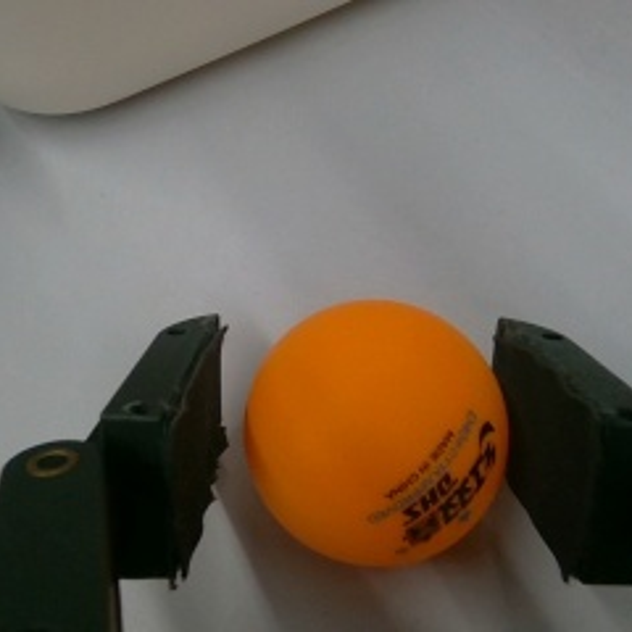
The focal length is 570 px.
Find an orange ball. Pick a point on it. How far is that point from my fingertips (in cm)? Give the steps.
Where the fingertips would meet: pixel (344, 349), depth ≈ 11.2 cm
Orange ball: pixel (375, 409), depth ≈ 6.2 cm
Ahead = object depth - fingertip depth = 6.2 - 11.2 = -5.0 cm
Right of the fingertips ≈ -0.1 cm
Down from the fingertips ≈ 0.4 cm
Total distance = √(ahead² + right² + down²) = √((-5.0)² + (-0.1)² + 0.4²) = 5.0 cm
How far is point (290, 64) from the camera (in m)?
0.158
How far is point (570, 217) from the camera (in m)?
0.130
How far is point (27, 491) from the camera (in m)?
0.058
